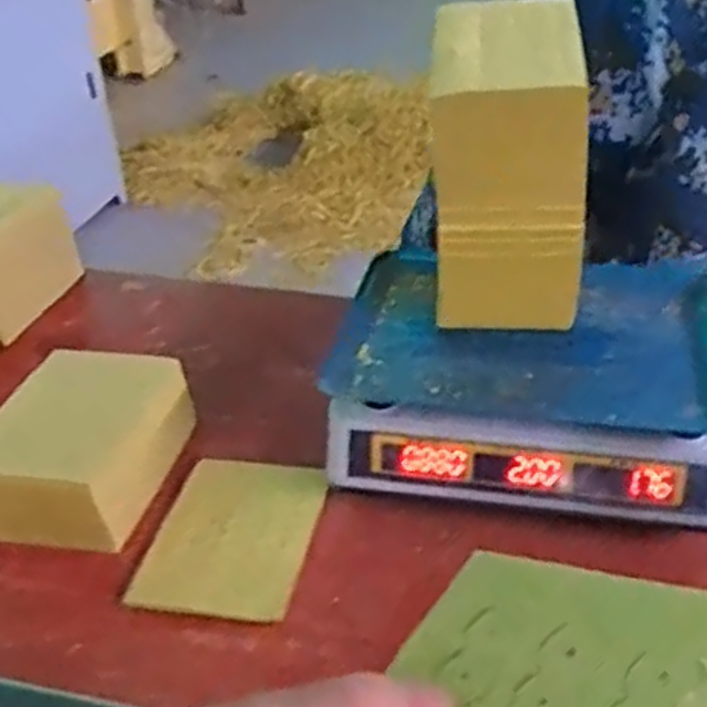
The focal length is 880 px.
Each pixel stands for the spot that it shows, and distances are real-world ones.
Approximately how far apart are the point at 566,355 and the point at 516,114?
20.6 cm

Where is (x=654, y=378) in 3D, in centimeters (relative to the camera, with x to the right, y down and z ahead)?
(23.8, 2.0, 68.2)

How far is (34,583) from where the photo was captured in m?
0.68

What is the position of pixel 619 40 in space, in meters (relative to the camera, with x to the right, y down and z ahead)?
(0.293, -0.346, 0.942)

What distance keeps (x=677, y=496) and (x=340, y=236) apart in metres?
2.26

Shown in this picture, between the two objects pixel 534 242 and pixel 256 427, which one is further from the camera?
pixel 256 427

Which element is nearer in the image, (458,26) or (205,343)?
(458,26)

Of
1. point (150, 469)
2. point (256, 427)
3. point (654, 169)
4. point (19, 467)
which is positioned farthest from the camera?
point (654, 169)

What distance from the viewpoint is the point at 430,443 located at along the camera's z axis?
2.265 feet

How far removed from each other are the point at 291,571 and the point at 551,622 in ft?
1.39

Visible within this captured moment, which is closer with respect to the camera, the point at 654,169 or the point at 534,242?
the point at 534,242

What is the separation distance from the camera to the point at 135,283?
40.88 inches

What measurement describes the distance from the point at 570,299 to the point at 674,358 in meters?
0.10

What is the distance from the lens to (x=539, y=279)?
0.71 meters

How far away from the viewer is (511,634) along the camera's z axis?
11.36 inches

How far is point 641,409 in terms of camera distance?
65.1 cm

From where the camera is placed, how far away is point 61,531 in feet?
2.29

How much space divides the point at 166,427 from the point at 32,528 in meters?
0.13

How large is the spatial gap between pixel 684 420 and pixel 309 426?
356 mm

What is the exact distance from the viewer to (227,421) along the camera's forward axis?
2.774ft

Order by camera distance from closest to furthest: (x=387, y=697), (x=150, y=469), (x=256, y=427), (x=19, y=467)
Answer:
(x=387, y=697) < (x=19, y=467) < (x=150, y=469) < (x=256, y=427)

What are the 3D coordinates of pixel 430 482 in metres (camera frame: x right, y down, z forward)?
(0.062, 0.102, 0.699)

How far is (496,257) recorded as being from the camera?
0.70m
